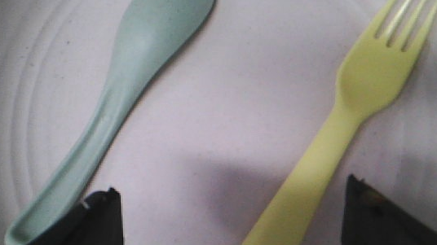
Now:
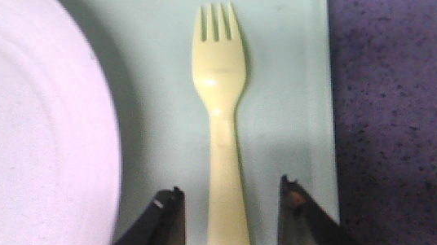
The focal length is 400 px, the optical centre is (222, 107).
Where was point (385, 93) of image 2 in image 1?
out of view
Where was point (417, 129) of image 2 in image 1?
out of view
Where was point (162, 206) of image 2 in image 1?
on the gripper
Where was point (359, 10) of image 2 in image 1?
out of view
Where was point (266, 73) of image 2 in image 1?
out of view
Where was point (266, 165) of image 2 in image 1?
out of view
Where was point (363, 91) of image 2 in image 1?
out of view
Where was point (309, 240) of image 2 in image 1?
on the gripper
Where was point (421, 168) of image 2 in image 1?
out of view
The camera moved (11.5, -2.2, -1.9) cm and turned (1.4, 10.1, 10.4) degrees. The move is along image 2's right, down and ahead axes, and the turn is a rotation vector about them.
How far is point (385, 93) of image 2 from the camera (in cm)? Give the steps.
Match in image 1: out of view, so can't triangulate
Depth by eye ≈ 20.2 cm
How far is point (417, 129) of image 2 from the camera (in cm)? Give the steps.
Match in image 1: out of view, so can't triangulate
Depth by eye ≈ 19.8 cm
